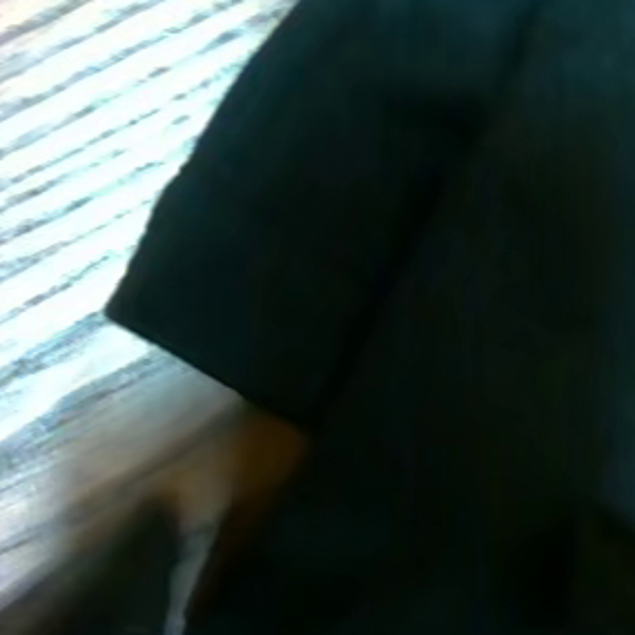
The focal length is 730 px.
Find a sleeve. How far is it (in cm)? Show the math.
Pixel: (337, 141)
Edge pixels: (260, 52), (460, 164)
Apparent size = sqrt((460 - 260)**2 + (164 - 52)**2) = 229 px
Actual size ~ 3.0 cm
Distance = focal length * actual size / apparent size = 730 * 3.0 / 229 = 9.6 cm
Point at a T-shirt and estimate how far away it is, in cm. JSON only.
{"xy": [620, 230], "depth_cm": 9.4}
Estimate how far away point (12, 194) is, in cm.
9.4
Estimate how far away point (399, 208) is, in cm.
9.4
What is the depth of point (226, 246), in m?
0.094
